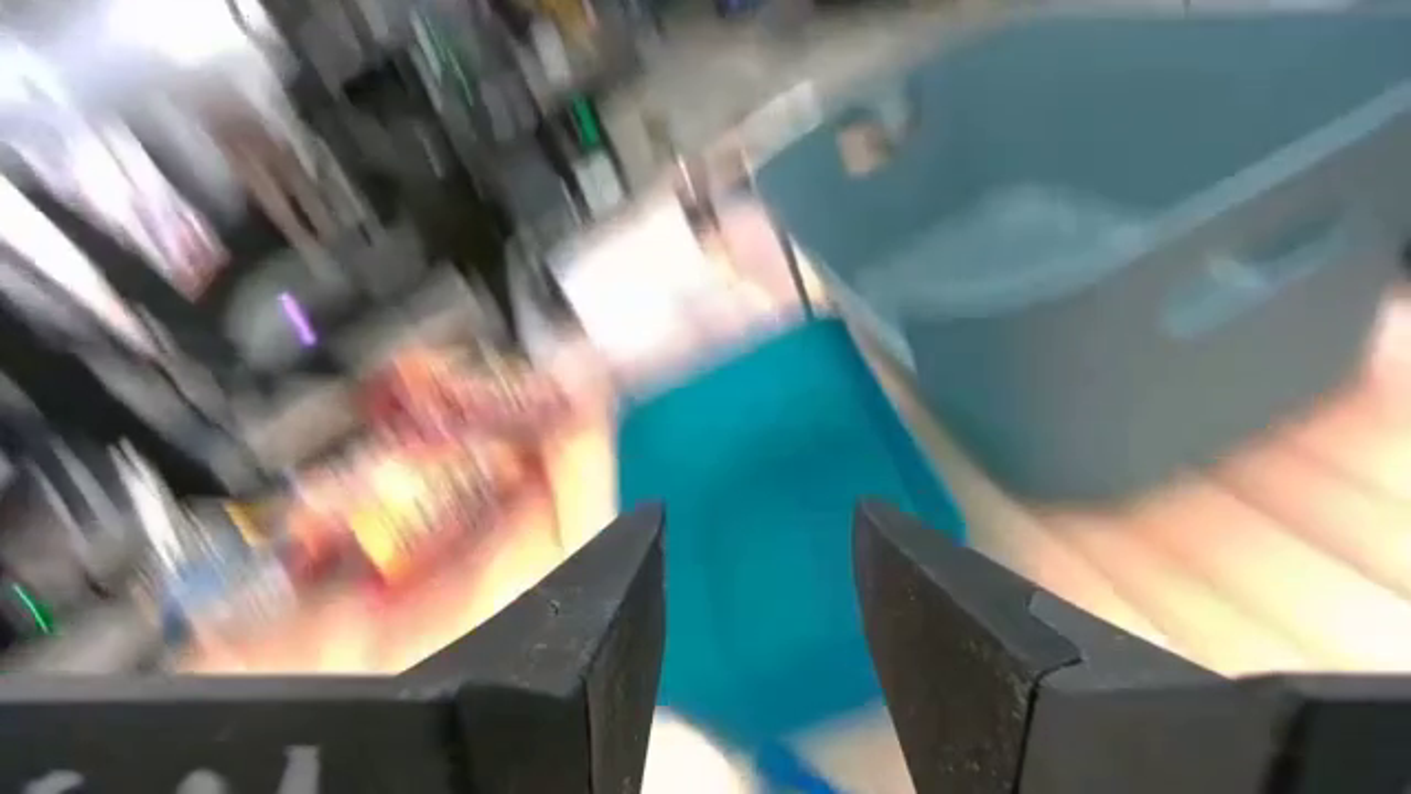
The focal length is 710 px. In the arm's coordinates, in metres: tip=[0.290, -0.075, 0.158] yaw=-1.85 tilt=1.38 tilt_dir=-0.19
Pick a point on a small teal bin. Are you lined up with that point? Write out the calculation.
Small teal bin: at (759, 508)
Where the gripper would land if lowered vertically: below the picture
Gap right in the picture ≈ -0.056 m
Gap up in the picture ≈ 0.190 m
Picture right, in the arm's axes = (cos(yaw), sin(yaw)) = (cos(-1.85), sin(-1.85)) = (-0.276, -0.961)
Picture up, in the arm's axes = (-sin(yaw), cos(yaw)) = (0.961, -0.276)
Move = gap right × picture right + gap up × picture up = -0.056 × (-0.276, -0.961) + 0.190 × (0.961, -0.276) = (0.198, 0.001) m
Target = tip + move = (0.290, -0.075) + (0.198, 0.001) = (0.488, -0.074) m
Length of the move = √(0.198² + 0.001²) = 0.198 m
Lined up (within 0.02 m)? 0.198 ≥ 0.02, so no
